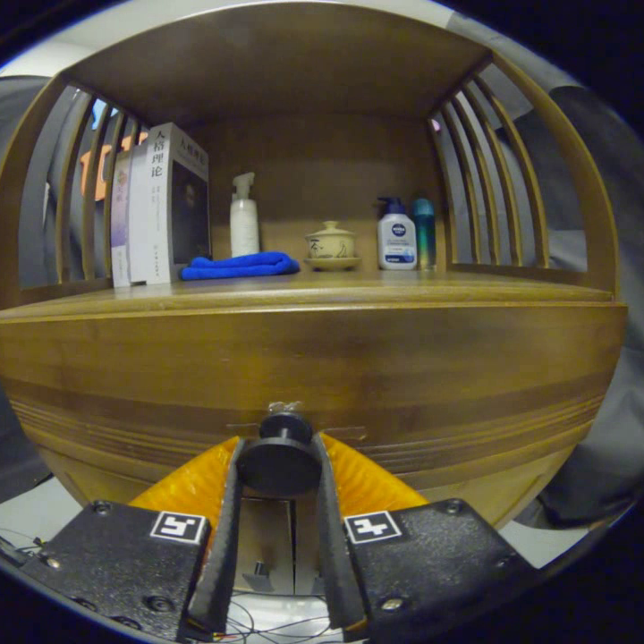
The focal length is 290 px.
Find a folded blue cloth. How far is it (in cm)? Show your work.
Location: (239, 266)
Edges: (181, 270), (297, 261)
Apparent size = √((297 - 181)² + (270 - 261)²) = 116 px
True size ≈ 14.5 cm
Distance from the camera = focal length × true size / apparent size = 290 × 14.5 / 116 = 36.2 cm
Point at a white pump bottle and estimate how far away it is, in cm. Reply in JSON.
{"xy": [397, 235], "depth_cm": 41.4}
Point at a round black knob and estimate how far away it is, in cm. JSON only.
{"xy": [279, 461], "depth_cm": 10.7}
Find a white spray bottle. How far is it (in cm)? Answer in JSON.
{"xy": [243, 219], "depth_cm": 41.3}
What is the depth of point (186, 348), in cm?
13.7
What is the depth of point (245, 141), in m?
0.421
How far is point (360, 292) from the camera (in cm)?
13.1
